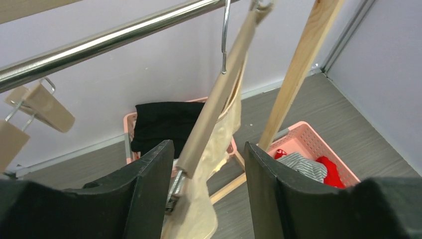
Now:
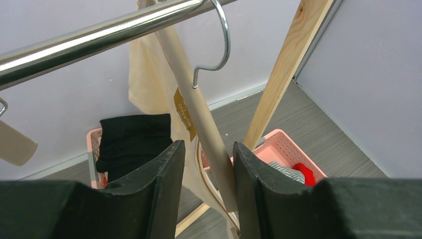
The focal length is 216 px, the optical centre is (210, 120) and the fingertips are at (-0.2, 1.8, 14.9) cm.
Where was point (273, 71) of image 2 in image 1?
[293, 60]
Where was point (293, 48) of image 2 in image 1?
[312, 37]
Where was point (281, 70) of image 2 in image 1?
[300, 58]
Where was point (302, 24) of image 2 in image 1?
[320, 15]
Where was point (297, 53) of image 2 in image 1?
[314, 42]
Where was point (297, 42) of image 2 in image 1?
[315, 31]
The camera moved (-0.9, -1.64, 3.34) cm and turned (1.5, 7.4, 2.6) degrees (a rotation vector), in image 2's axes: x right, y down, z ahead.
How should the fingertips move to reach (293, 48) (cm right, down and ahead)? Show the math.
Match in image 1: (312, 37)
Lens distortion: small
With the camera's turn undone = (312, 37) rotated by (-1.5, -7.4, -2.6) degrees = (275, 44)
Disparity in x = 275 − 293 = -18 px
Pixels from centre = 275 − 210 = 65 px
Depth = (focal length × move right − pixels from centre × move ahead) ÷ disparity = (216 × (-0.9) − 65 × 3.34) ÷ (-18) = (-194.4 − 217.1) ÷ (-18) = -411.5 ÷ (-18) = 22.9 cm
Right of the camera ≈ 8.9 cm
Down from the camera ≈ -7.7 cm
From the fingertips = (right, down, depth) − fingertips = (8.9, -7.7, 22.9) − (-0.2, 1.8, 14.9) = (9.1, -9.5, 8.0) cm
Is that point where the fingertips would close? no
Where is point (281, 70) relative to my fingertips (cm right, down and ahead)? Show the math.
Match in image 1: (300, 58)
Lens distortion: small
With the camera's turn undone = (300, 58) rotated by (-1.5, -7.4, -2.6) degrees = (266, 63)
Disparity in x = 266 − 281 = -15 px
Pixels from centre = 266 − 210 = 56 px
Depth = (focal length × move right − pixels from centre × move ahead) ÷ disparity = (216 × (-0.9) − 56 × 3.34) ÷ (-15) = (-194.4 − 187.04) ÷ (-15) = -381.44 ÷ (-15) = 25.4 cm
Right of the camera = (x − centre x) × depth ÷ focal length = (281 − 210) × 25.4 ÷ 216 = 8.3 cm
Down from the camera = (y − centre y) × depth ÷ focal length = (70 − 120) × 25.4 ÷ 216 = -5.9 cm
From the fingertips = (right, down, depth) − fingertips = (8.3, -5.9, 25.4) − (-0.2, 1.8, 14.9) = (8.5, -7.7, 10.5) cm
Is that point where the fingertips would close? no
